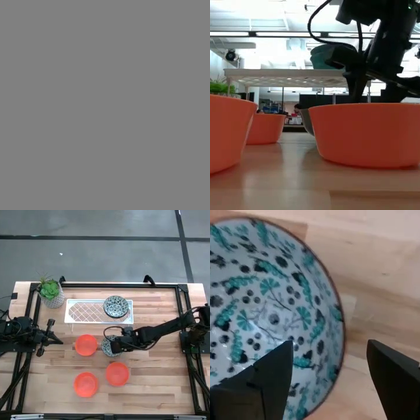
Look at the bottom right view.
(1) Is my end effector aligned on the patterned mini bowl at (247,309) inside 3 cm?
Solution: No.
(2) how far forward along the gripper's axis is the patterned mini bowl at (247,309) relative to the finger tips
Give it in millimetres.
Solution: I'd say 49 mm.
